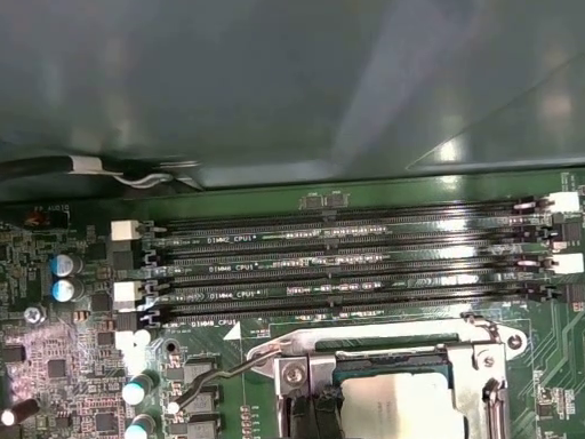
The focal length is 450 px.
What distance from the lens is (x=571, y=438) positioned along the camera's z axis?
0.543 feet

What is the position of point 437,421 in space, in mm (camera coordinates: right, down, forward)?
(51, 72, 158)

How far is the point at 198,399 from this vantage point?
0.517 feet

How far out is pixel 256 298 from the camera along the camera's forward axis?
6.55 inches

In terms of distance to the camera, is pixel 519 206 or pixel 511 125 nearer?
pixel 511 125

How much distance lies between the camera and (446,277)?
16.6 centimetres

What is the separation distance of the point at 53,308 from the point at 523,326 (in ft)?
0.578

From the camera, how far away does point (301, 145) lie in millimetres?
121

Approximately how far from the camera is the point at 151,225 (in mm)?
158

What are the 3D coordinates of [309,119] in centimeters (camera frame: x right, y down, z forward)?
(0.3, -2.1, 9.7)

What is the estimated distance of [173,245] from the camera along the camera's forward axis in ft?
0.541

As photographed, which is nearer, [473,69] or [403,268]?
[473,69]

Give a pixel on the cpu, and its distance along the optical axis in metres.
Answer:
[402,410], 0.157 metres

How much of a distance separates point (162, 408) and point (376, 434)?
7.9 centimetres

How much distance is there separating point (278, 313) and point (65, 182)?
84mm

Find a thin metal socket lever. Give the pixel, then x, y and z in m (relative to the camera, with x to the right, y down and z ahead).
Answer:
(199, 383), at (-0.034, 0.059, 0.161)

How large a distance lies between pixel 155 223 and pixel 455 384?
0.404 feet

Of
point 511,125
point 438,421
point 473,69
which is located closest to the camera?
point 473,69

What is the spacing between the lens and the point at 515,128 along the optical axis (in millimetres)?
110
